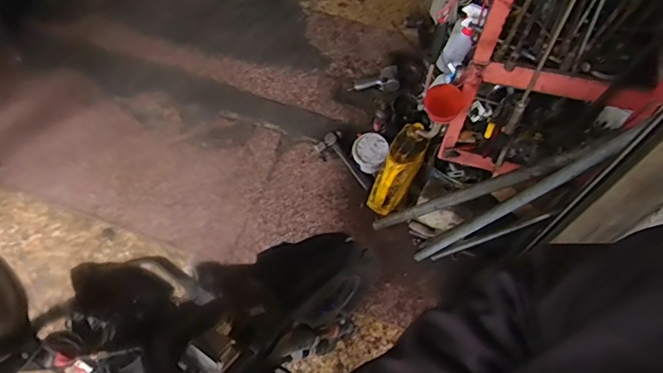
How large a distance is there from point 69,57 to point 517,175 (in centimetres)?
184.5

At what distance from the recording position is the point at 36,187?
1.675 m

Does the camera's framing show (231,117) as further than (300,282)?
Yes

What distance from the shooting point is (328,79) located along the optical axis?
1.962 metres

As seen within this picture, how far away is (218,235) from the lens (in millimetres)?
1608

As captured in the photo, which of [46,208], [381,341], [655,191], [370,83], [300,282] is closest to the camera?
[655,191]

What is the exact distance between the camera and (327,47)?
6.654 ft

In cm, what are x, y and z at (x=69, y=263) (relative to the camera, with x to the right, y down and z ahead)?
(-85.3, 24.6, 157.1)

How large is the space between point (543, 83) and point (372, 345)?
944mm

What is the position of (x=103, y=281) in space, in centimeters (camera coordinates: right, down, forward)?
(-33.5, 13.7, 71.0)

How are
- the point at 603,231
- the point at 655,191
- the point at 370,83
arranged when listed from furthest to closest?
the point at 370,83, the point at 603,231, the point at 655,191

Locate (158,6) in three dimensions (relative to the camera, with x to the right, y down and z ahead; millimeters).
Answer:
(-797, -832, 2117)

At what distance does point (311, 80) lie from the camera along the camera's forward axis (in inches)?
76.73

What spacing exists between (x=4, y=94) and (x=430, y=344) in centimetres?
209.2

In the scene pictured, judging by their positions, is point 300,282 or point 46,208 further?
point 46,208

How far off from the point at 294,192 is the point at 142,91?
0.761 m

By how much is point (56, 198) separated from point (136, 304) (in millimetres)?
1162

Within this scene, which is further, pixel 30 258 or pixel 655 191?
pixel 30 258

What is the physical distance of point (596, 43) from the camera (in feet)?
2.632

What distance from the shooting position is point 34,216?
168.2 cm

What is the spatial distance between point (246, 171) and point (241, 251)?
0.973 ft

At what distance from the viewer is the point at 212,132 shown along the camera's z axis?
1777mm

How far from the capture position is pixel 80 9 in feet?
6.844
